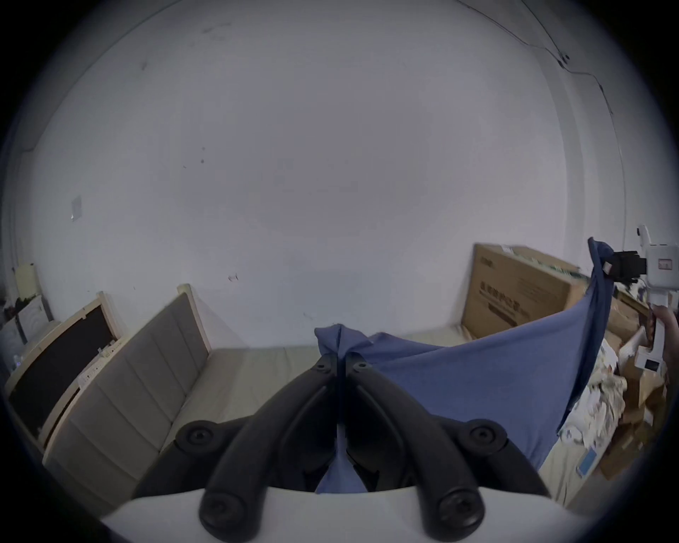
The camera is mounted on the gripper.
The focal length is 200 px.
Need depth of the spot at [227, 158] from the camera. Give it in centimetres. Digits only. 68.2
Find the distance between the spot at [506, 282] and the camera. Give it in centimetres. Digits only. 74.7
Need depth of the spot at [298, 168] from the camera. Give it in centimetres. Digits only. 74.2
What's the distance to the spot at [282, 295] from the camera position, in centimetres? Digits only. 91.1
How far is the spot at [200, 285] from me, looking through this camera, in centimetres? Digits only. 84.4
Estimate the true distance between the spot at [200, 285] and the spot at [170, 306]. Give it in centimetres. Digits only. 20.5
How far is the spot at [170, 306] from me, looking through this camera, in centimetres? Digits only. 66.0
